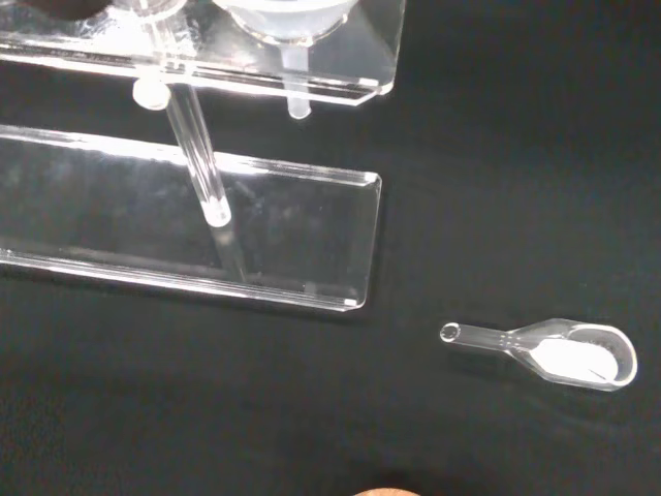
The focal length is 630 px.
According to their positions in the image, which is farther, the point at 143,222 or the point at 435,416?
the point at 143,222

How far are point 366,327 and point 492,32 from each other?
25.5 cm

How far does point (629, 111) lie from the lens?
446 mm

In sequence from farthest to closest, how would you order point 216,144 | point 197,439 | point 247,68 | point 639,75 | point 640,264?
point 639,75 > point 216,144 > point 640,264 > point 197,439 > point 247,68

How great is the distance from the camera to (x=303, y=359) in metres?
0.364

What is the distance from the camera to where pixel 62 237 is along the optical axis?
39.6 cm

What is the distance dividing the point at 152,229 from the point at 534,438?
0.843 feet

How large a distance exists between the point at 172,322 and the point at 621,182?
11.85 inches

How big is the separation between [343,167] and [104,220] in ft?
0.515

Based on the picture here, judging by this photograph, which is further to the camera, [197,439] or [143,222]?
[143,222]

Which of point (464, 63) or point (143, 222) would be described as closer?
point (143, 222)

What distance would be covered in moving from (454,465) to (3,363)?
25.8 centimetres

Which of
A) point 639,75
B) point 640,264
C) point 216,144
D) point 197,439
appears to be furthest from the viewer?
point 639,75

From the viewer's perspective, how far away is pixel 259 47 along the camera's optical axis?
0.757 feet

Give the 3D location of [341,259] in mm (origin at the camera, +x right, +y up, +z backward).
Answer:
(5, -7, -391)

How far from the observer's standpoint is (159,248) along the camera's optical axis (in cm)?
39.3

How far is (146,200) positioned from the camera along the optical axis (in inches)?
16.07

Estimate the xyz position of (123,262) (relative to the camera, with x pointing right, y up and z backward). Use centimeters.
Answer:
(-12.9, -0.9, -38.9)

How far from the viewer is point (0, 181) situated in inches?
16.31

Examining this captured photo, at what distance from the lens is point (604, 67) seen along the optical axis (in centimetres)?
46.3

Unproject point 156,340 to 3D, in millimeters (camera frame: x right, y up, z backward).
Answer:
(-103, -53, -368)

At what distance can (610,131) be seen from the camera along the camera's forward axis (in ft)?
1.436

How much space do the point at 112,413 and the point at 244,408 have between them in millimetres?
72
